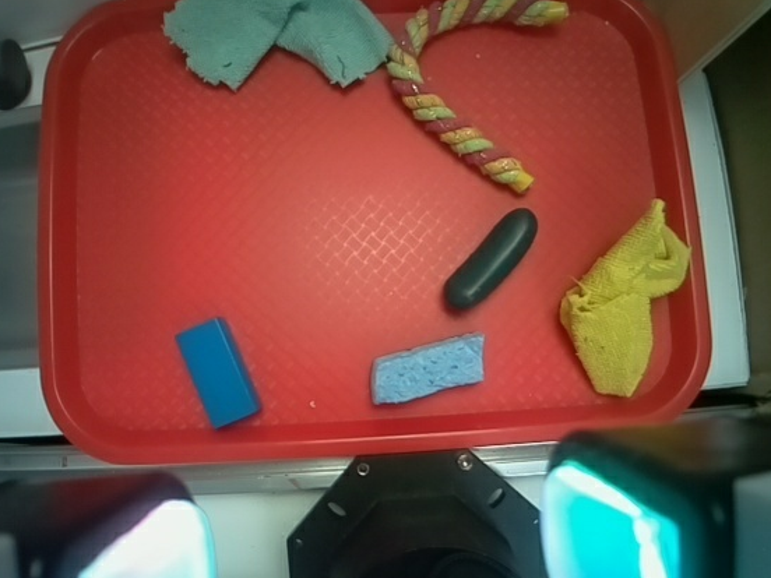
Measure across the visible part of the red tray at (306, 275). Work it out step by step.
Physical size ≈ 39.7 cm
Opposite edges: (39, 230), (699, 230)
Size in the image = 699 - 39 = 660 px
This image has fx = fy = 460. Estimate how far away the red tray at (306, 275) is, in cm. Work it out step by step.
Depth = focal length × physical size / size in the image = 460 × 39.7 / 660 = 27.7 cm
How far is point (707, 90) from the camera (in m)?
0.295
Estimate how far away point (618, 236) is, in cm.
28.4
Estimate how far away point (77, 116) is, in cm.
27.2
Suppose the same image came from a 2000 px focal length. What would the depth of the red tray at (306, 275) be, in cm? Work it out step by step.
Depth = focal length × physical size / size in the image = 2000 × 39.7 / 660 = 120.3 cm
